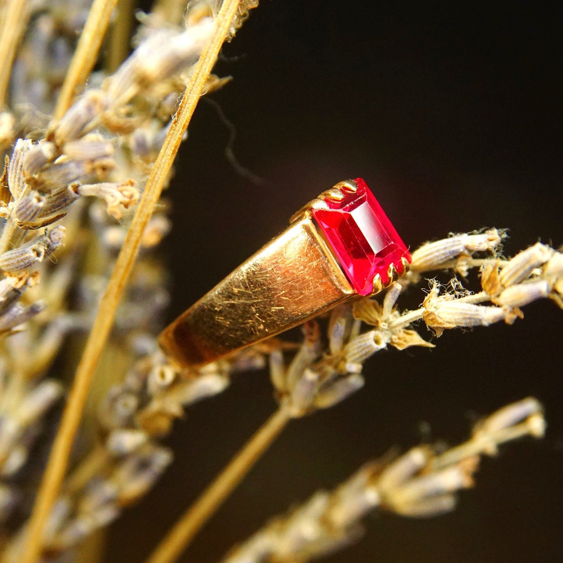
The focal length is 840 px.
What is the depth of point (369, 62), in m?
0.09
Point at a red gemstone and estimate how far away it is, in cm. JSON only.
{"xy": [360, 237], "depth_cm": 6.2}
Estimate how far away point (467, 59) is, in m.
0.09
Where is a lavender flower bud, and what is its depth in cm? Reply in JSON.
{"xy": [453, 249], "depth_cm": 6.5}
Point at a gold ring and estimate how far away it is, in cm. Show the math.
Position in the image: (294, 276)
Edge pixels: (169, 353), (387, 218)
Apparent size = √((387 - 169)² + (353 - 218)²) = 256 px
Physical size ≈ 2.0 cm
Depth = focal length × physical size / apparent size = 840 × 2.0 / 256 = 6.6 cm
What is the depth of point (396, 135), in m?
0.09
